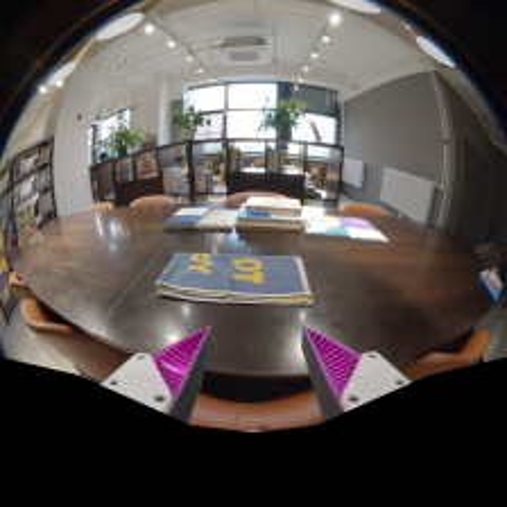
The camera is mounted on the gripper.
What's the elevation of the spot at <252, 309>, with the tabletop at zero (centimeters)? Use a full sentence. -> Relative to the tabletop, the height of the spot at <252, 309> is 0.0 cm.
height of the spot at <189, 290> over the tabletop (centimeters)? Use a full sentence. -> The spot at <189, 290> is 1.8 cm above the tabletop.
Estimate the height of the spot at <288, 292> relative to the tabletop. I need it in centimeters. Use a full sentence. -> Measured up from the tabletop, the spot at <288, 292> is at 1.6 cm.
